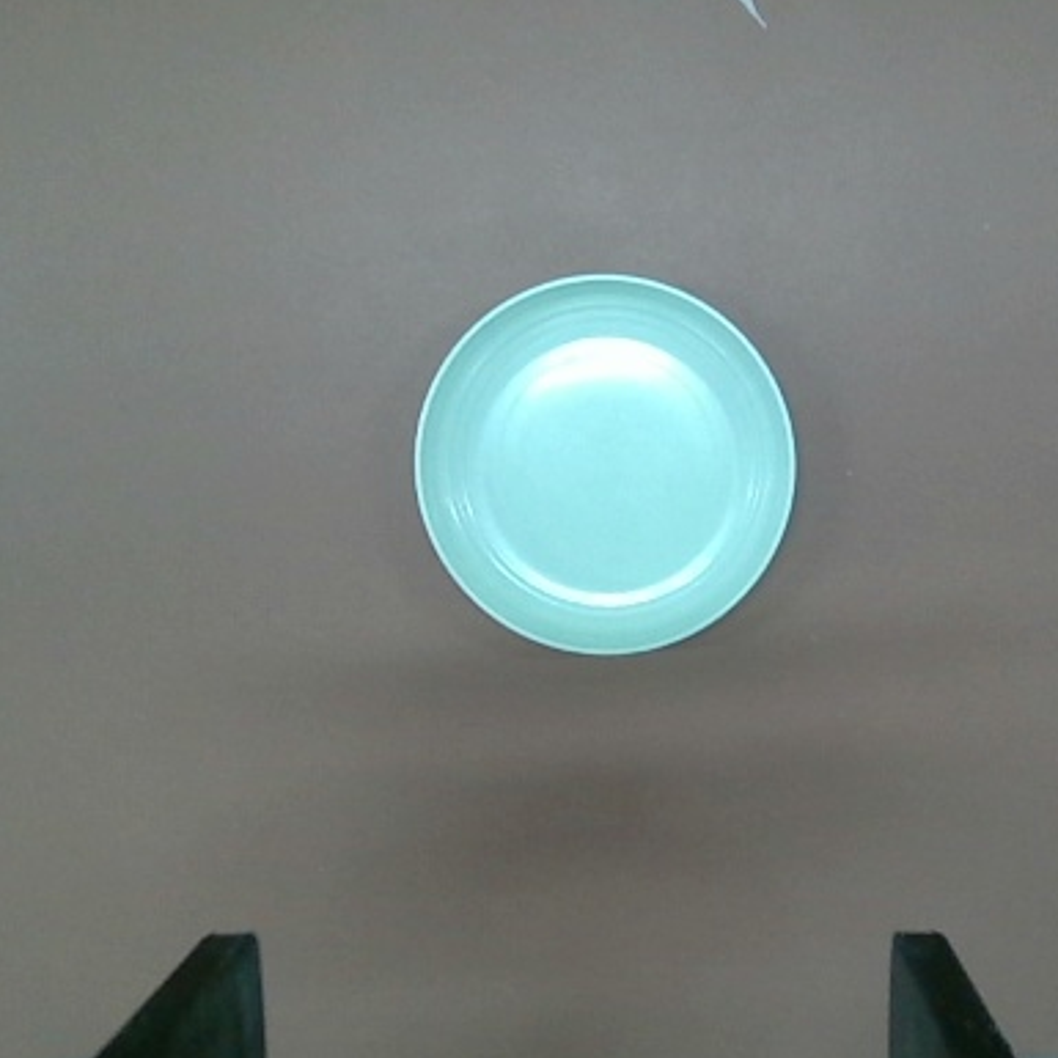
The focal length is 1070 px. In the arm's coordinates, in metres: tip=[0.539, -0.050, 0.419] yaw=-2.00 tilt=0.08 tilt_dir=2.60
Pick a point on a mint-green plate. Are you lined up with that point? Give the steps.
Mint-green plate: at (603, 430)
Spot straight below the gripper: (633, 540)
Offset right in the image ≈ -0.014 m
Offset up in the image ≈ 0.060 m
Image right, in the arm's axes = (cos(yaw), sin(yaw)) = (cos(-2.00), sin(-2.00)) = (-0.416, -0.909)
Image up, in the arm's axes = (-sin(yaw), cos(yaw)) = (0.909, -0.416)
Move = offset right × image right + offset up × image up = -0.014 × (-0.416, -0.909) + 0.060 × (0.909, -0.416) = (0.060, -0.012) m
New position = tip + move = (0.539, -0.050) + (0.060, -0.012) = (0.599, -0.062) m
Distance to move = √(0.060² + (-0.012)²) = 0.061 m
Lined up (within 0.02 m)? 0.061 ≥ 0.02, so no
